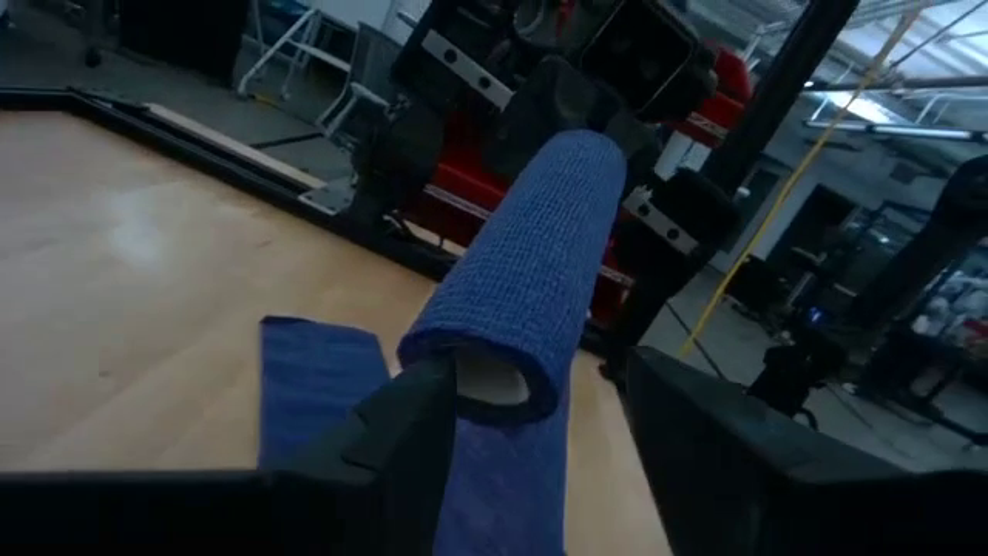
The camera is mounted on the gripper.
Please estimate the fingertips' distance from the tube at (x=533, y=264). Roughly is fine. ~3 centimetres
